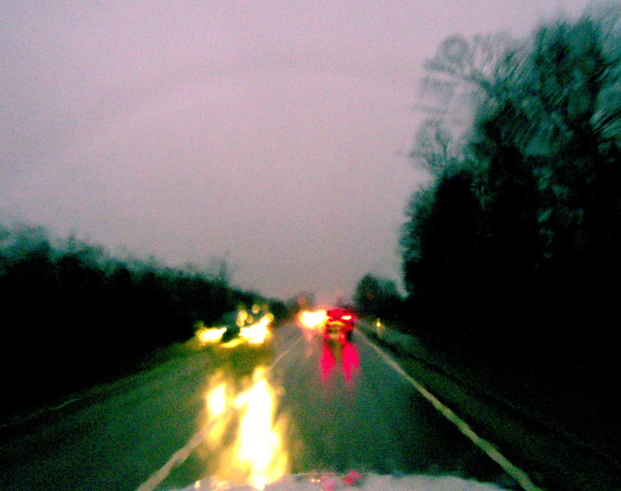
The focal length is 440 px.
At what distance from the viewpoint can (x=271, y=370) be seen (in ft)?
36.5

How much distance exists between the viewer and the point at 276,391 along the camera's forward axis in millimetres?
7841

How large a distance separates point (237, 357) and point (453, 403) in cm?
1001

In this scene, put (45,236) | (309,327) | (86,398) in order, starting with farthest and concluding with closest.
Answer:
(45,236) > (309,327) > (86,398)

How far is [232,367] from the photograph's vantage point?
1531 cm

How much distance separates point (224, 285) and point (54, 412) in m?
30.5

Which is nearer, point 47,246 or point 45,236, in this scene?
point 47,246

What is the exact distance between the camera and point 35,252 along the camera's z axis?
91.4 feet

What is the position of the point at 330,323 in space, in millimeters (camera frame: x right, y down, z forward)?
(1038, 3829, 21368)

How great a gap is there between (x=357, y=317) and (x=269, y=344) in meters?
6.97

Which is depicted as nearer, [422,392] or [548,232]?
[422,392]

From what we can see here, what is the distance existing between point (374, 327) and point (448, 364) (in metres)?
9.71

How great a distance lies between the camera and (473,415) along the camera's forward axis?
610 cm

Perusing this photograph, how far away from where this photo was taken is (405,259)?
32575 mm

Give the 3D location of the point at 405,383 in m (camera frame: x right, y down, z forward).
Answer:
(1.94, 2.76, 8.50)

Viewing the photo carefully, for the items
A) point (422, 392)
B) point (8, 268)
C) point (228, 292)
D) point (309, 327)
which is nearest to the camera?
point (422, 392)

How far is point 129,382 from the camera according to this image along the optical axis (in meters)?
10.4

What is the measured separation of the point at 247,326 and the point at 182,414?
9.05 meters

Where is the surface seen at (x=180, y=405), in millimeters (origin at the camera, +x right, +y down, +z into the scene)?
(-2171, 2641, 7117)

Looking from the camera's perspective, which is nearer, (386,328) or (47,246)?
(386,328)

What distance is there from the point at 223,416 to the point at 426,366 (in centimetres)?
722

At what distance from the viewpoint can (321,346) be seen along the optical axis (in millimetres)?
21169

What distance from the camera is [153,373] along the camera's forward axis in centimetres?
1207
